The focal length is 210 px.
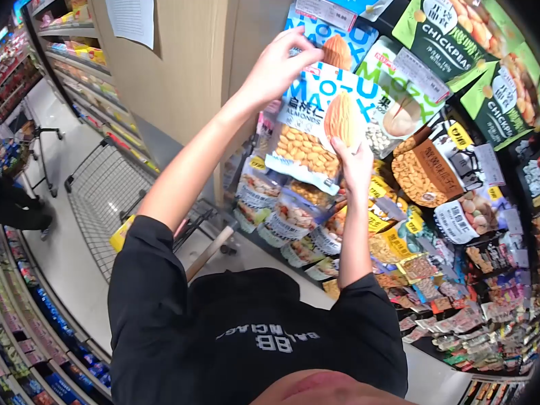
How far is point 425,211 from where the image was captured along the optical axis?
0.551 metres

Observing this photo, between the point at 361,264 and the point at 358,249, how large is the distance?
1.48 inches

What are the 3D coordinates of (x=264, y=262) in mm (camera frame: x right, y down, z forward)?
(-41, 467, 1591)

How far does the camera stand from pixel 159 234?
0.261m

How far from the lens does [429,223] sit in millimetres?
546

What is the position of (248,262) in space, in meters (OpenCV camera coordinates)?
(-0.160, 0.453, 1.532)

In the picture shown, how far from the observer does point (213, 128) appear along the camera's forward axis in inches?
9.40

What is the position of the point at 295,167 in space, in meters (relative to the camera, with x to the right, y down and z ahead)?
(0.054, -0.073, 0.427)

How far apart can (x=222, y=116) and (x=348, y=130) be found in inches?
9.01

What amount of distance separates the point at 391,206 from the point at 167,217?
1.669ft

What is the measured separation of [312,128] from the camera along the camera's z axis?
1.211 ft

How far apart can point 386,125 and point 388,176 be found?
0.785ft

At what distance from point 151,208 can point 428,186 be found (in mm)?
563

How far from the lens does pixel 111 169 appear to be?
3.066ft

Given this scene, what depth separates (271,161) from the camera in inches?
17.51

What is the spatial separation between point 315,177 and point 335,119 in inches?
5.05

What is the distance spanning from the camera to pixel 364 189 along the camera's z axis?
35.2 centimetres

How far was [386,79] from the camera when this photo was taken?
0.290m
